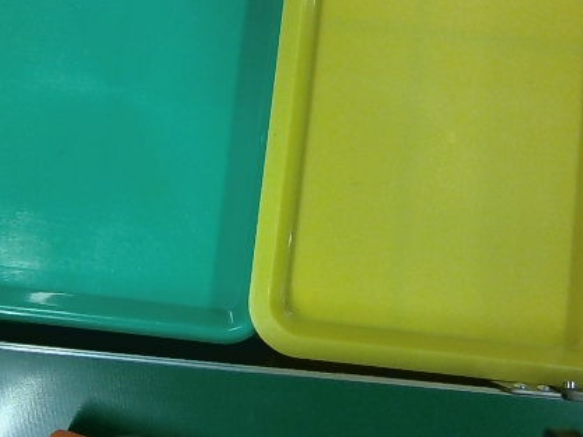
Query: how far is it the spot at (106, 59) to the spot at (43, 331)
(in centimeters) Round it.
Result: 20 cm
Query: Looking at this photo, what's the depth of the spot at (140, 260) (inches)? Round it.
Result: 18 in
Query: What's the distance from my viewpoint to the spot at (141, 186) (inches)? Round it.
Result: 18 in
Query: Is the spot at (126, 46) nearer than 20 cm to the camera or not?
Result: no
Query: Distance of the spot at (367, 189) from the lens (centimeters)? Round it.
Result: 46 cm
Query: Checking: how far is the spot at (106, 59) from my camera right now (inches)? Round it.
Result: 18 in
